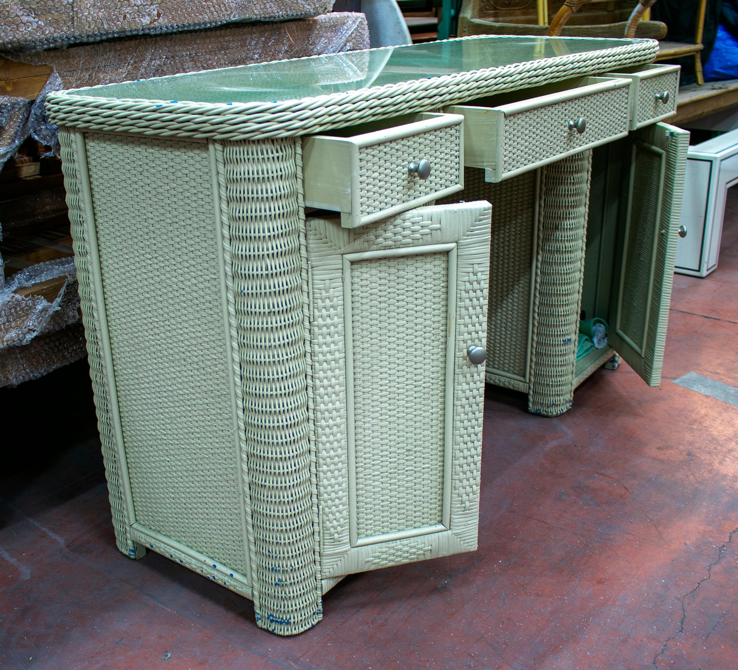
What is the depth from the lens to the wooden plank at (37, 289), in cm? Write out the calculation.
Edge pixels: (15, 293), (66, 278)
Real size across the view ≈ 11.1 cm
Apparent size = √((66 − 15)² + (293 − 278)²) = 53 px
Focal length ≈ 750 px
Distance = focal length × real size / apparent size = 750 × 11.1 / 53 = 157.1 cm
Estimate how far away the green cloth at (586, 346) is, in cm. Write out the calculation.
Edge pixels: (580, 333), (578, 360)
Real size across the view ≈ 8.4 cm
Apparent size = √((580 − 578)² + (360 − 333)²) = 27 px
Distance = focal length × real size / apparent size = 750 × 8.4 / 27 = 233.3 cm
